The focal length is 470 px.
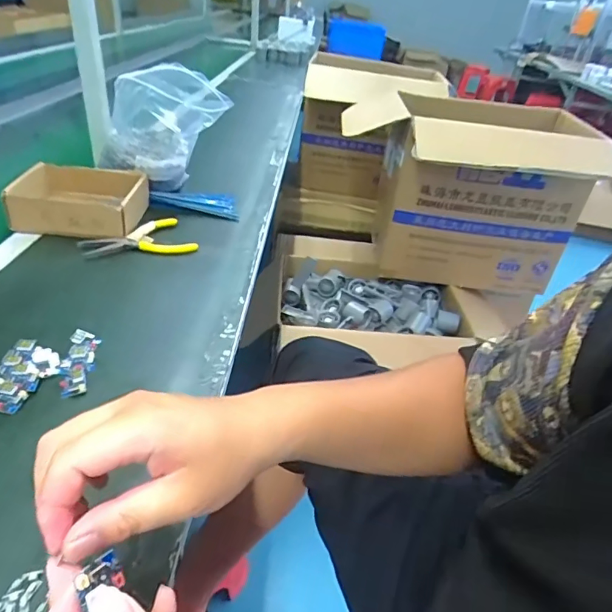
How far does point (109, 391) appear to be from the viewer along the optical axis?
45.7 cm

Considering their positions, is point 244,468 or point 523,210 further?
point 523,210

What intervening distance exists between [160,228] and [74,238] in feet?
0.409

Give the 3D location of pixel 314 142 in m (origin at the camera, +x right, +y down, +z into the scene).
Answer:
(0.033, -0.655, 1.878)

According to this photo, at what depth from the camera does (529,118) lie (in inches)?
51.25

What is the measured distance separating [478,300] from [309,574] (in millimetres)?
884

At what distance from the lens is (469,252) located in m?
1.310

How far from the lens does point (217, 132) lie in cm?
129.7

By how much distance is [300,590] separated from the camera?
102.6cm

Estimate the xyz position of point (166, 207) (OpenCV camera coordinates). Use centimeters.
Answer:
(-23.4, -16.4, 78.3)

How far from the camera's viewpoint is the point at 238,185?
1309mm

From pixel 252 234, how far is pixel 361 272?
78.2 centimetres

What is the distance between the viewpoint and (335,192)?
1950mm

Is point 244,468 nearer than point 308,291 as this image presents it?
Yes

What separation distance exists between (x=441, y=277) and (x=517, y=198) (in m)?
0.292

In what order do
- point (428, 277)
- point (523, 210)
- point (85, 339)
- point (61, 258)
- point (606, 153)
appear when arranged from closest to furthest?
point (85, 339) < point (61, 258) < point (606, 153) < point (523, 210) < point (428, 277)

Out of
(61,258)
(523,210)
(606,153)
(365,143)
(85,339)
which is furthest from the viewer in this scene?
(365,143)

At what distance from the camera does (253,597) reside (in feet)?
3.317

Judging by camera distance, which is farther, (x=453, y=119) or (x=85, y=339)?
(x=453, y=119)

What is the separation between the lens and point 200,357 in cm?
50.4

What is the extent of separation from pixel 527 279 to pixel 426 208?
382 millimetres

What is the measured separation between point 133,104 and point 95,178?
0.451 feet

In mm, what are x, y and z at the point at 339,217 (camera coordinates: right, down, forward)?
(144, -377, 2001)
